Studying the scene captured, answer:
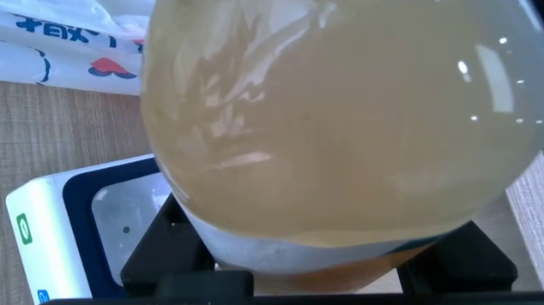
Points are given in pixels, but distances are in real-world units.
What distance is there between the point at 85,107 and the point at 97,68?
0.034 metres

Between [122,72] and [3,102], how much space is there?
81 millimetres

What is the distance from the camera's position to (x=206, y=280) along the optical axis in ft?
0.216

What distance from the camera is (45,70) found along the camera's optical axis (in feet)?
0.660

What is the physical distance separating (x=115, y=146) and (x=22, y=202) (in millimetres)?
87

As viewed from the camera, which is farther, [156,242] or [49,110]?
[49,110]

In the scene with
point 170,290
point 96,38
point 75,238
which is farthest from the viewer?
point 96,38

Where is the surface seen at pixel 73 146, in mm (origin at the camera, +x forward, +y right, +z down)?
(212, -153, -4)

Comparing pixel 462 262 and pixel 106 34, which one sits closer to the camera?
pixel 462 262

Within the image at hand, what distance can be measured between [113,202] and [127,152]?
8.3cm

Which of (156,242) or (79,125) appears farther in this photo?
(79,125)

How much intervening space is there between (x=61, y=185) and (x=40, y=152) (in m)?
0.064

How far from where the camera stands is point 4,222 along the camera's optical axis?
0.172m

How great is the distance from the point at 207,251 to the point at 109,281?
120mm

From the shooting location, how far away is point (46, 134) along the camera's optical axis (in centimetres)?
20.2

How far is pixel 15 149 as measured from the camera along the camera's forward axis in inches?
7.30

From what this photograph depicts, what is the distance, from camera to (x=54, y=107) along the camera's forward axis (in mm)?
210

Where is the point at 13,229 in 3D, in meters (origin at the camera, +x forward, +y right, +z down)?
(0.174, -0.164, 0.049)

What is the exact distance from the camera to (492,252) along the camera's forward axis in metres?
0.068

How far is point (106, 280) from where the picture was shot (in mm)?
160

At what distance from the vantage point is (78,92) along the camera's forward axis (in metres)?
0.226

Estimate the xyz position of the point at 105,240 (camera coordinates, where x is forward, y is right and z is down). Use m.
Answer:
(0.163, -0.098, 0.052)

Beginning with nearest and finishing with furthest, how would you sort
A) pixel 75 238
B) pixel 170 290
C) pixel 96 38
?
pixel 170 290 < pixel 75 238 < pixel 96 38
